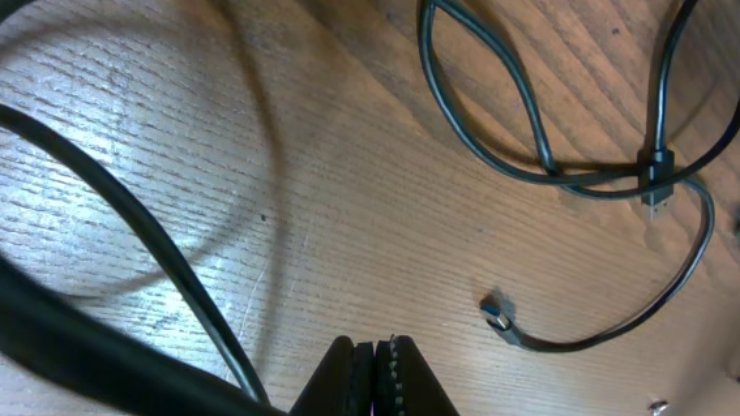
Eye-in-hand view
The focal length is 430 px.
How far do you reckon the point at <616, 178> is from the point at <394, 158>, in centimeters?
12.2cm.
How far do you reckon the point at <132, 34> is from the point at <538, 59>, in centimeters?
13.8cm.
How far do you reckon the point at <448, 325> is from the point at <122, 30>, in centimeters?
18.9cm.
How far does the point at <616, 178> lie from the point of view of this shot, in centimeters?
20.9cm.
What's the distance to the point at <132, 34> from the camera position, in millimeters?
116mm.
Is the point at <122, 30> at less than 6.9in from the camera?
Yep.
